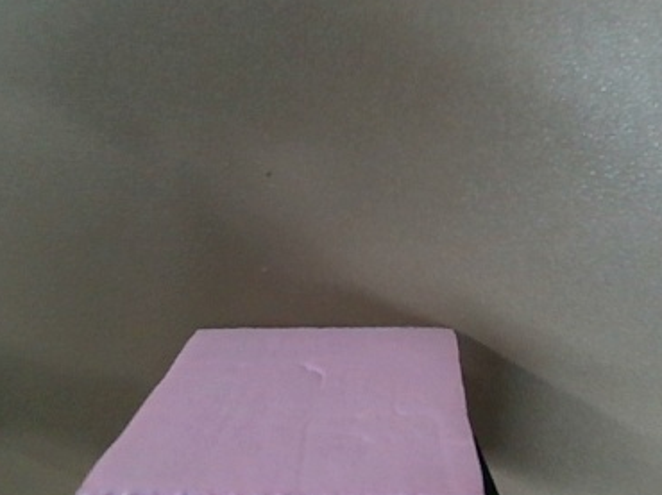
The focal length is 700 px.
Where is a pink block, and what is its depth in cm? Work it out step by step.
Position in the image: (292, 488)
Opposite edges: (84, 482), (480, 482)
Apparent size = 480 - 84 = 396 px
True size ≈ 5.9 cm
Distance = focal length × true size / apparent size = 700 × 5.9 / 396 = 10.4 cm
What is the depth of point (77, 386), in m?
0.169
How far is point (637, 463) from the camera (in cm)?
15.9
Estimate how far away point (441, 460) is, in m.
0.108
